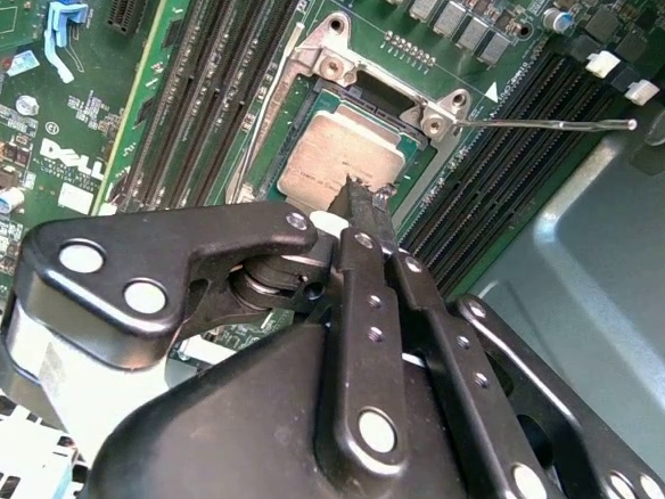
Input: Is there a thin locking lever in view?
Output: yep
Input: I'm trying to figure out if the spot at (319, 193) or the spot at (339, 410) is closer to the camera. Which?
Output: the spot at (339, 410)
